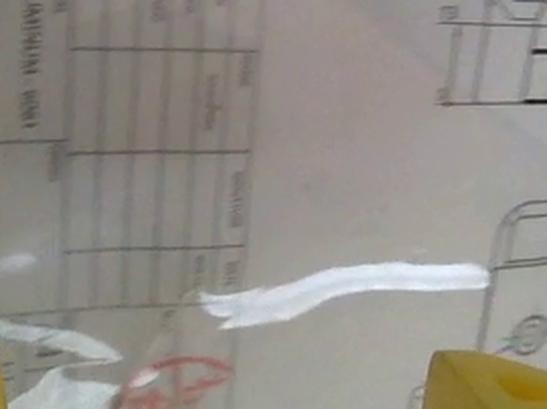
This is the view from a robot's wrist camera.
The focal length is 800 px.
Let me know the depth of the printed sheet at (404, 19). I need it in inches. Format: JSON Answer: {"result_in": 5}
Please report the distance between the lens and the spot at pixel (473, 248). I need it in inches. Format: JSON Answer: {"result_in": 6}
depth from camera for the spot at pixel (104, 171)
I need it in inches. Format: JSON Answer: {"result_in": 5}
